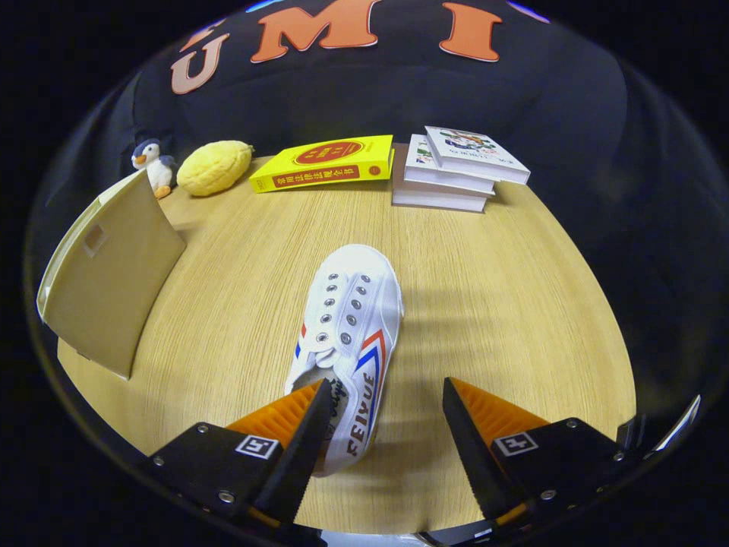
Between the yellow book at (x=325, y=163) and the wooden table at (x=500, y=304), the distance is 36 centimeters.
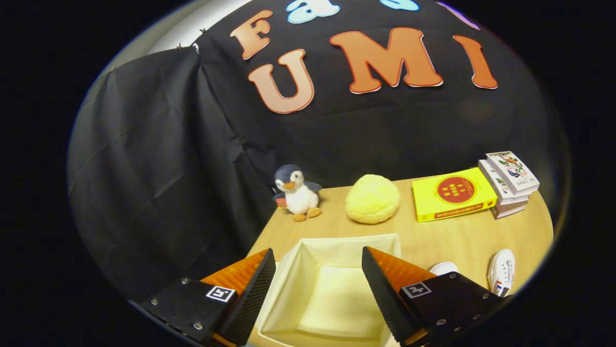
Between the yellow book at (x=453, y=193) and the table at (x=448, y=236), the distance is 15 centimeters.
